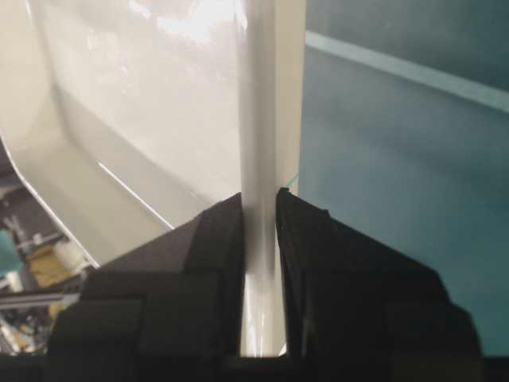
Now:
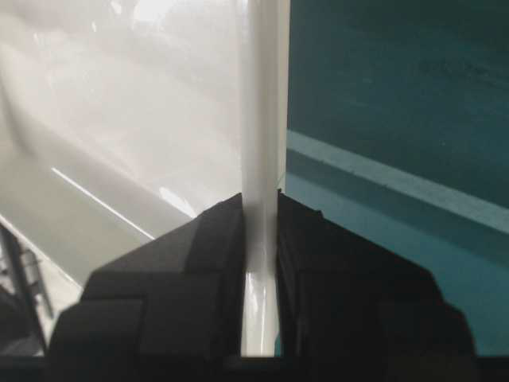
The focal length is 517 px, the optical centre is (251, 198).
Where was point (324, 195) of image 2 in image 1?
[503, 131]
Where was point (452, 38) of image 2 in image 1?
out of view
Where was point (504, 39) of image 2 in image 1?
out of view
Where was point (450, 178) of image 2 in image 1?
out of view
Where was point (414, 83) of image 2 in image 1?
out of view
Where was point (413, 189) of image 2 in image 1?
out of view
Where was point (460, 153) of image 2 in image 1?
out of view
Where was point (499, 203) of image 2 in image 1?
out of view
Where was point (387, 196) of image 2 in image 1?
out of view
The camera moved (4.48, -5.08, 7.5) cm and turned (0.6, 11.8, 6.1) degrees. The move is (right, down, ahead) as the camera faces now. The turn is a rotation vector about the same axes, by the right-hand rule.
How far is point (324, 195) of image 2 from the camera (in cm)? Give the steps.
Same point in image 1: (503, 131)
Lens distortion: small
With the camera's turn undone = (503, 131) rotated by (-0.6, -11.8, -6.1) degrees = (374, 122)
Disparity in y = 122 − 195 = -73 px
Pixels from centre = 122 − 198 = -76 px
Depth = (focal length × move down − pixels from centre × move ahead) ÷ disparity = (517 × (-5.08) − (-76) × 7.5) ÷ (-73) = (-2626.36 − (-570)) ÷ (-73) = -2056.36 ÷ (-73) = 28.2 cm
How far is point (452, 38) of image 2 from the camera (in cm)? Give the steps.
Same point in image 1: out of view, so can't triangulate
Depth ≈ 20.5 cm
